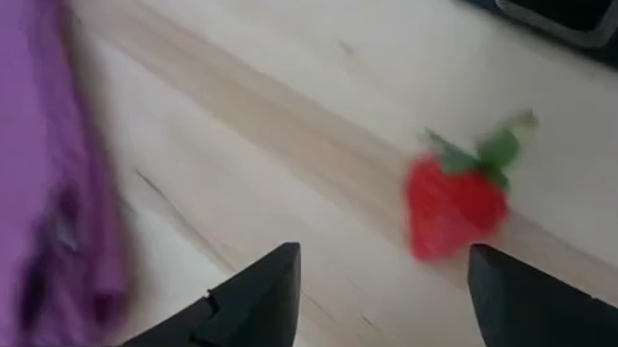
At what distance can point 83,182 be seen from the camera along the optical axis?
0.172m

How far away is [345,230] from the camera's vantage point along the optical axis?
0.501 feet

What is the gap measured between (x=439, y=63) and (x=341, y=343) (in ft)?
0.366

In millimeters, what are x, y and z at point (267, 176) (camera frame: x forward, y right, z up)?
(168, -16, -1)

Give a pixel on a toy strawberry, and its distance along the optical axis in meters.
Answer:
[456,203], 0.119 meters

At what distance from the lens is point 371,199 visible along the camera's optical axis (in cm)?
15.4

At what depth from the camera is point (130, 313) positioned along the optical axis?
0.161m

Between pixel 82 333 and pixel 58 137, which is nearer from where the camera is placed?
pixel 82 333

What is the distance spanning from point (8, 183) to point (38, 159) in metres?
0.015

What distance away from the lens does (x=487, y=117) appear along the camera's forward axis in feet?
0.505

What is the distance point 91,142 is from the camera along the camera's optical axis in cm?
18.4

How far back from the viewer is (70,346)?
5.67 inches

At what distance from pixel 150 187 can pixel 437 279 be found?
0.118 metres

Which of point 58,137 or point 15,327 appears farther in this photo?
point 58,137

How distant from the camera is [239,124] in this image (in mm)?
179

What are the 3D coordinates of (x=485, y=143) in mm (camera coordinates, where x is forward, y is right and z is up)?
(151, 65, 11)

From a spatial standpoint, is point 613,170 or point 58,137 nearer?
point 613,170

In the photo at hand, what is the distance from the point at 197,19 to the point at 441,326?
0.557 ft
